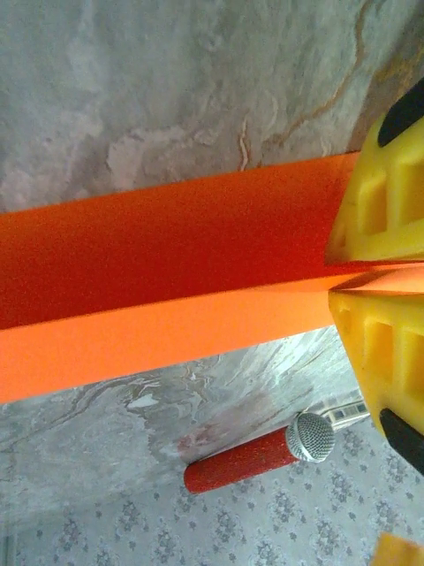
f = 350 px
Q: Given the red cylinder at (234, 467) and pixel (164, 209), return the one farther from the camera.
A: The red cylinder at (234, 467)
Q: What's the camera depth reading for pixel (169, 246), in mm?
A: 83 millimeters
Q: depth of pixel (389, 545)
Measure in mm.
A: 137 millimeters
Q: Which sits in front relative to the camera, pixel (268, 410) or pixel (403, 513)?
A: Pixel (268, 410)
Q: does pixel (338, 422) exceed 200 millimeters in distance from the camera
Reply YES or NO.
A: YES
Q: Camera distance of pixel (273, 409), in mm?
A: 333 millimeters
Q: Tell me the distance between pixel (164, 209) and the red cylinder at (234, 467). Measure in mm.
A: 430 millimeters
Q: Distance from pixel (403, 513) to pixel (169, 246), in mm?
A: 779 millimeters
